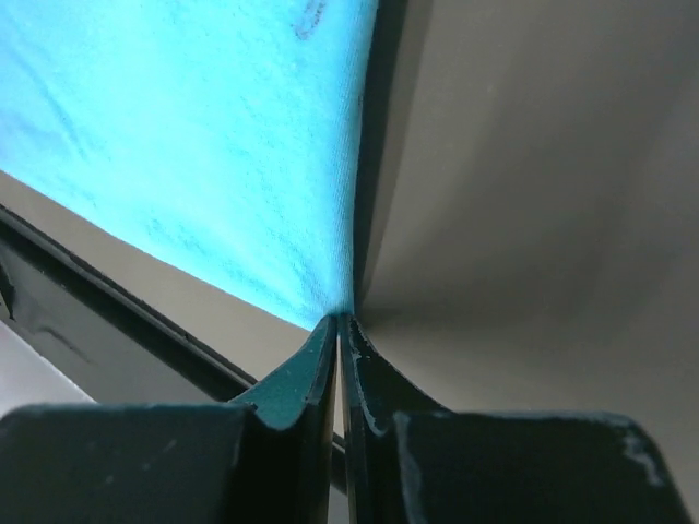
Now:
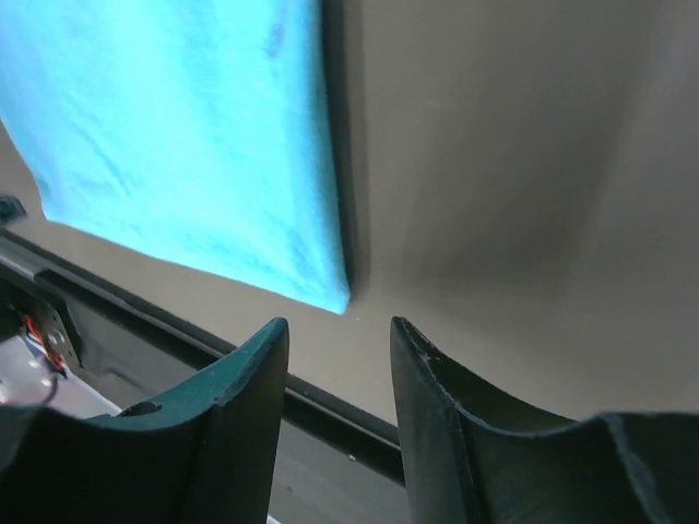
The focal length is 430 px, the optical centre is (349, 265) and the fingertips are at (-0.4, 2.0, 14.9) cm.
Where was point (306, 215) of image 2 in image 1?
[320, 238]
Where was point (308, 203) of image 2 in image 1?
[325, 226]
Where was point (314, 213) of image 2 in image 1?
[330, 238]
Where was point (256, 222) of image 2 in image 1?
[248, 229]
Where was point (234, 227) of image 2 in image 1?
[218, 228]
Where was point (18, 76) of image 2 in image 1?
out of view
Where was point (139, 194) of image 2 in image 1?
[97, 160]
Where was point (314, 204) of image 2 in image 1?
[332, 228]
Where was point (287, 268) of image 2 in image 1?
[279, 286]
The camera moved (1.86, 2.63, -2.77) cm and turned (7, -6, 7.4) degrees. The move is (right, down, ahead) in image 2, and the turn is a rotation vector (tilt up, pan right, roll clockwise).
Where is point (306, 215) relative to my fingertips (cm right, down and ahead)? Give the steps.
Match in image 1: (320, 238)
Lens distortion: small
Corrected for the turn = (320, 238) rotated by (-7, 6, -7.4) degrees = (365, 292)
Disparity in y = 292 − 215 = 77 px
Pixels from centre = 292 − 265 = 27 px
Depth = (focal length × move down − pixels from centre × move ahead) ÷ disparity = (430 × 2.63 − 27 × (-2.77)) ÷ 77 = (1130.9 − (-74.79)) ÷ 77 = 1205.69 ÷ 77 = 15.7 cm
Right of the camera = (x − centre x) × depth ÷ focal length = (306 − 349) × 15.7 ÷ 430 = -1.6 cm
Down from the camera = (y − centre y) × depth ÷ focal length = (215 − 265) × 15.7 ÷ 430 = -1.8 cm
From the fingertips = (right, down, depth) − fingertips = (-1.6, -1.8, 15.7) − (-0.4, 2.0, 14.9) = (-1.2, -3.8, 0.8) cm
Between the fingers? no
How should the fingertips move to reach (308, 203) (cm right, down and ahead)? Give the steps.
Match in image 1: (325, 226)
Lens distortion: small
Corrected for the turn = (325, 226) rotated by (-7, 6, -7.4) degrees = (369, 279)
Disparity in y = 279 − 203 = 76 px
Pixels from centre = 279 − 265 = 14 px
Depth = (focal length × move down − pixels from centre × move ahead) ÷ disparity = (430 × 2.63 − 14 × (-2.77)) ÷ 76 = (1130.9 − (-38.78)) ÷ 76 = 1169.68 ÷ 76 = 15.4 cm
Right of the camera = (x − centre x) × depth ÷ focal length = (308 − 349) × 15.4 ÷ 430 = -1.5 cm
Down from the camera = (y − centre y) × depth ÷ focal length = (203 − 265) × 15.4 ÷ 430 = -2.2 cm
From the fingertips = (right, down, depth) − fingertips = (-1.5, -2.2, 15.4) − (-0.4, 2.0, 14.9) = (-1.1, -4.2, 0.5) cm
Between the fingers? no
